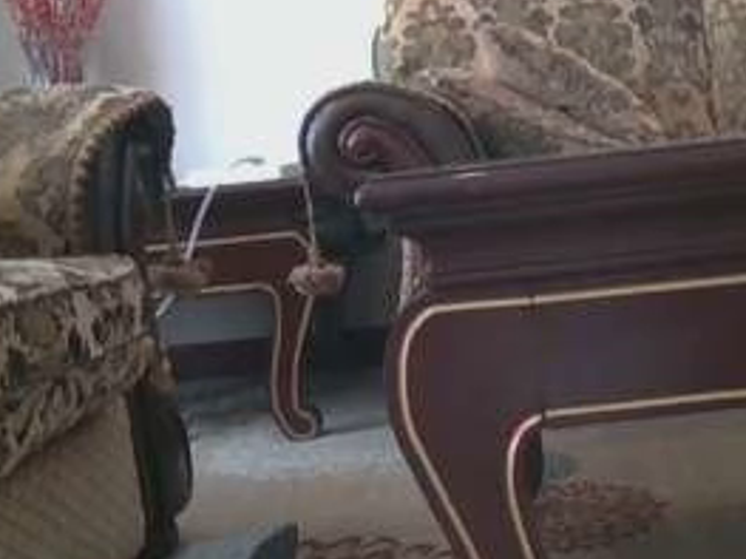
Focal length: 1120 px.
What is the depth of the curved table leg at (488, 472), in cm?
88.1
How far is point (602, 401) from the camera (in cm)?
87.4
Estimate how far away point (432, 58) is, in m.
2.534
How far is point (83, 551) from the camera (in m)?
1.249
